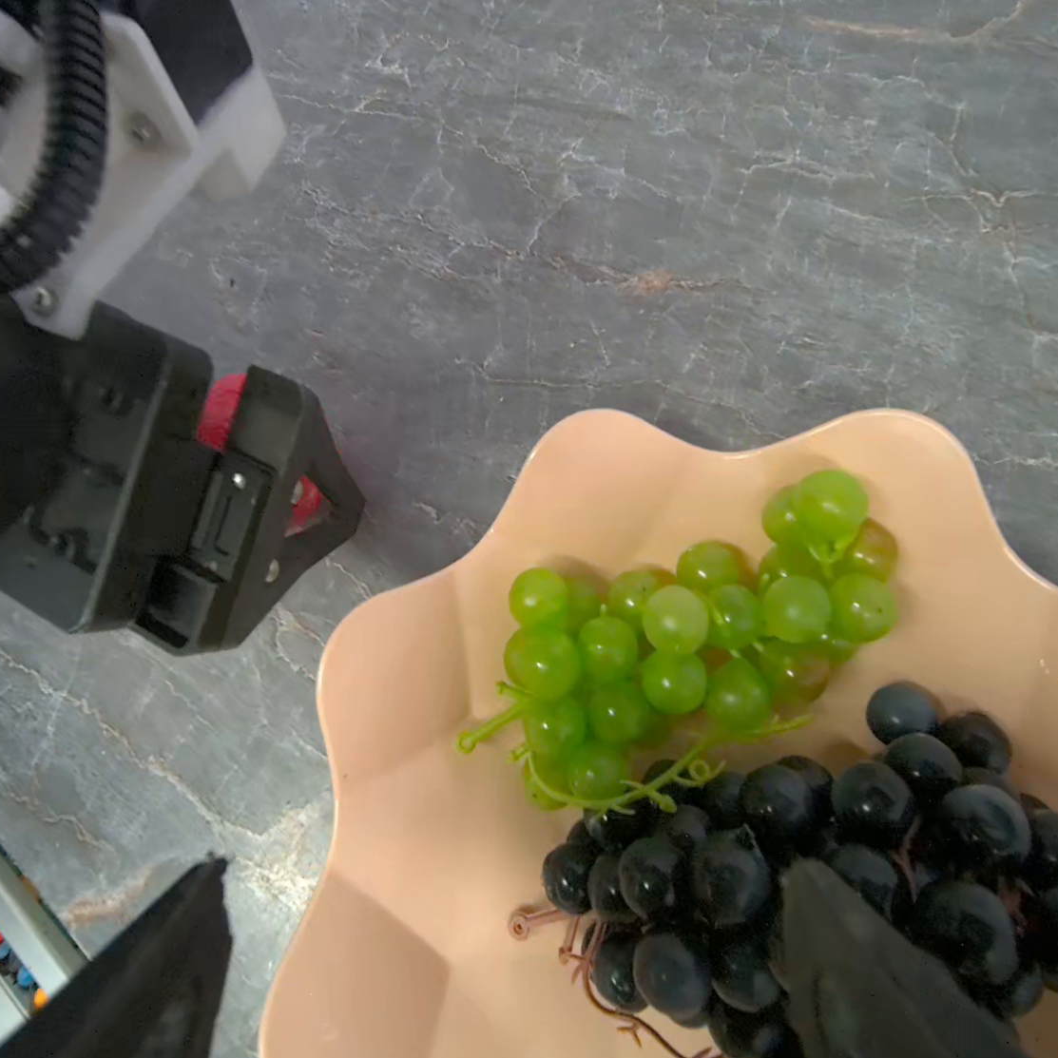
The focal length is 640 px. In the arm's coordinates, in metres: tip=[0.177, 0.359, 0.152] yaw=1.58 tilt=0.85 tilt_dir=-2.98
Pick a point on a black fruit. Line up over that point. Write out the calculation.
Black fruit: pixel (871, 798)
Going straight down, the gripper lands at: (551, 849)
Offset right in the picture ~ 0.082 m
Offset up in the picture ~ 0.013 m
Picture right, in the arm's axes = (cos(yaw), sin(yaw)) = (cos(1.58), sin(1.58)) = (-0.009, 1.000)
Picture up, in the arm's axes = (-sin(yaw), cos(yaw)) = (-1.000, -0.009)
Move = offset right * picture right + offset up * picture up = 0.082 * (-0.009, 1.000) + 0.013 * (-1.000, -0.009) = (-0.014, 0.082) m
New position = tip + move = (0.177, 0.359) + (-0.014, 0.082) = (0.163, 0.441) m
Distance to move = sqrt((-0.014)**2 + 0.082**2) = 0.083 m
Already lined up (within 0.02 m)? 0.083 >= 0.02, so no
